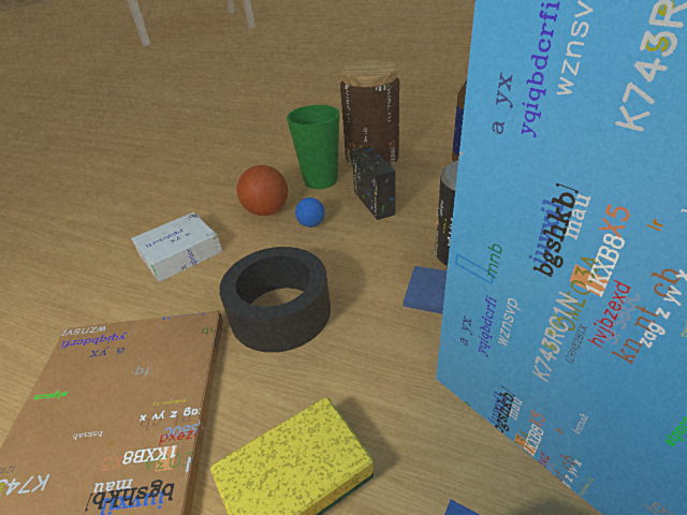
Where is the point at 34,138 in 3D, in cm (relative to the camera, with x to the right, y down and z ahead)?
(-65.1, -25.0, 91.5)

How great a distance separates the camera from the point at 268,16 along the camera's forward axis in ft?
5.797

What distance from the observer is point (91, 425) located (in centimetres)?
36.3

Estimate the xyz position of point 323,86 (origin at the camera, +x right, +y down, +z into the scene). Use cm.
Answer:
(-4.8, -41.1, 104.3)

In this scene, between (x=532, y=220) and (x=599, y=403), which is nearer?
(x=532, y=220)

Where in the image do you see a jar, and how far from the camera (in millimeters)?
(370,108), 629 millimeters

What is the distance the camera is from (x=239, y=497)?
0.300 metres

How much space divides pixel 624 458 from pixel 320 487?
19.2 cm

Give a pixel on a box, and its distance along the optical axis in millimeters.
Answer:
(177,246), 530 millimeters

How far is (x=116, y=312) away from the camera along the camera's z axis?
0.489m

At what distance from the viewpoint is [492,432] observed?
0.349 metres

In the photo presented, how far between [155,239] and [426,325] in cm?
34.9

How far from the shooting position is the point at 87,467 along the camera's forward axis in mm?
335

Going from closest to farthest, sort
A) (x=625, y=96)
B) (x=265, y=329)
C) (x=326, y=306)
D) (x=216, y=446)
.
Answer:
(x=625, y=96), (x=216, y=446), (x=265, y=329), (x=326, y=306)

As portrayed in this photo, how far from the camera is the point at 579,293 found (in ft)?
0.760

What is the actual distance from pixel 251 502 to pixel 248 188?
385mm

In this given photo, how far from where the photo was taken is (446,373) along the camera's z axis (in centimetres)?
37.4

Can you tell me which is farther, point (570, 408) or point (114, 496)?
point (114, 496)

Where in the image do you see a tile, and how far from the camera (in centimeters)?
(426, 290), 46.8 centimeters

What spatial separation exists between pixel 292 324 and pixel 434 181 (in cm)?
35.9
